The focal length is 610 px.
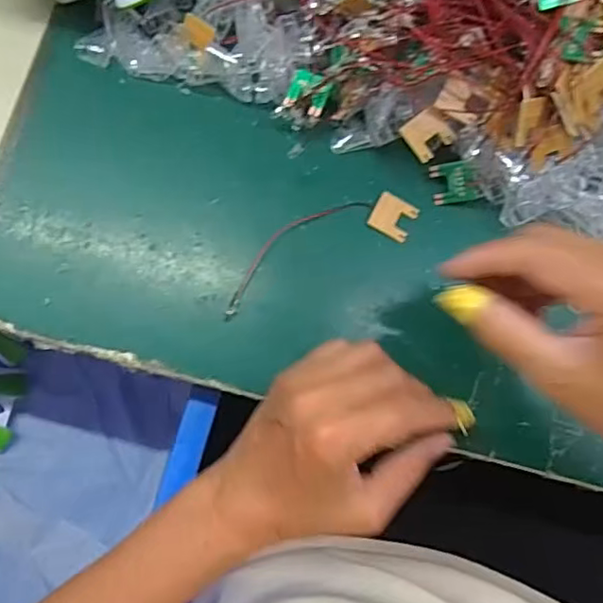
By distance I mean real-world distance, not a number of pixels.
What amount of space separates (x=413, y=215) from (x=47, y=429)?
54.4 centimetres

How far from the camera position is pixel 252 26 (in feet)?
1.209

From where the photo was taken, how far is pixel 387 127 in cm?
38.3

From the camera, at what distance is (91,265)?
37.5cm

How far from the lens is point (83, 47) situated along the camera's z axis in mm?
394

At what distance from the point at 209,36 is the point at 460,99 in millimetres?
165

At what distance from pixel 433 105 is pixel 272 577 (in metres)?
0.335

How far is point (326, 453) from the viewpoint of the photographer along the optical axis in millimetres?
293

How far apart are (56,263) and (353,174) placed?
0.198m

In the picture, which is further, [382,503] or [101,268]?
[101,268]

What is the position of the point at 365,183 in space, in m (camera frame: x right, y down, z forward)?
(0.041, -0.076, 0.389)

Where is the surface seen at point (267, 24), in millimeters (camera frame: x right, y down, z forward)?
(-21, -175, 370)

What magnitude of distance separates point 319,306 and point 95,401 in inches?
17.62

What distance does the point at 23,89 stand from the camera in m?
0.390

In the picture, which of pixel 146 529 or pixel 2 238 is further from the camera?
pixel 2 238

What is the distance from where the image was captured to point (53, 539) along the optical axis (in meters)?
0.719

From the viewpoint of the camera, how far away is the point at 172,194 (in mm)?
386

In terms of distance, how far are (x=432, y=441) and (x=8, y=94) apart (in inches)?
13.66

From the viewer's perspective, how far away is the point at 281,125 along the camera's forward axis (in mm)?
394

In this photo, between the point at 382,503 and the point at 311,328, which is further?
the point at 311,328

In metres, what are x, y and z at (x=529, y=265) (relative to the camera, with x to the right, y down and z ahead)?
(0.096, -0.016, 0.263)
